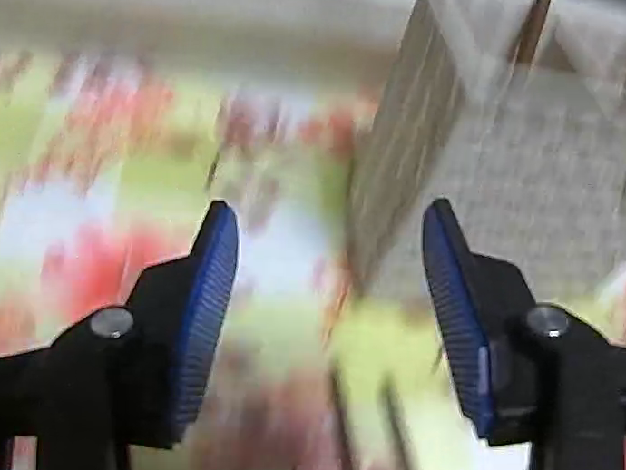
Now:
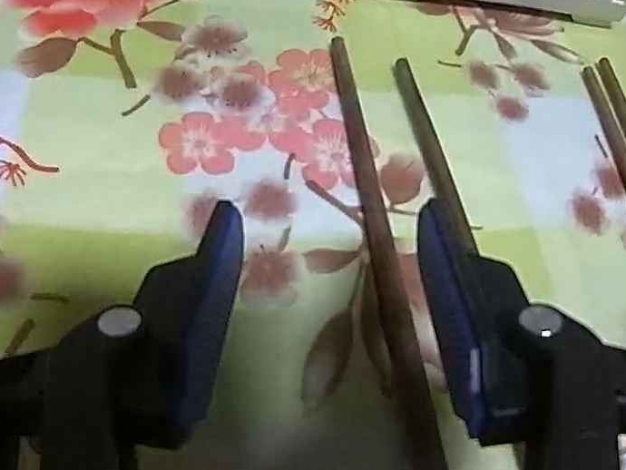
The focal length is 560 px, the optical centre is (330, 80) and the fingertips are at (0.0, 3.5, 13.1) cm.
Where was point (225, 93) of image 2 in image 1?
[243, 413]
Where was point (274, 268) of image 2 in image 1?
out of view
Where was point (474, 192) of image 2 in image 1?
out of view
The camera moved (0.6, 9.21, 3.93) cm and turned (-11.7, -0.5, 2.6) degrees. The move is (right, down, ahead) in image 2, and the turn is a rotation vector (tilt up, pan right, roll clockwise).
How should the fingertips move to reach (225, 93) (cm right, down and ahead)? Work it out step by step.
In image 1: (243, 413)
Lens distortion: too large to triangulate
Depth by eye: about 18.9 cm
Right of the camera = (x - centre x) * depth / focal length = (225 - 330) * 18.9 / 560 = -3.5 cm
Down from the camera = (y - centre y) * depth / focal length = (93 - 80) * 18.9 / 560 = 0.4 cm
Offset = (right, down, depth) - fingertips = (-3.5, 0.4, 18.9) - (0.0, 3.5, 13.1) = (-3.5, -3.1, 5.8) cm
Between the fingers? no
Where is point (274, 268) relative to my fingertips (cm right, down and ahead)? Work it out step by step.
In image 1: out of view, so can't triangulate
Depth by eye: about 15.0 cm
Right of the camera: about -1.6 cm
Down from the camera: about 5.3 cm
Offset = (right, down, depth) - fingertips = (-1.6, 5.3, 15.0) - (0.0, 3.5, 13.1) = (-1.6, 1.8, 1.9) cm
Between the fingers? no
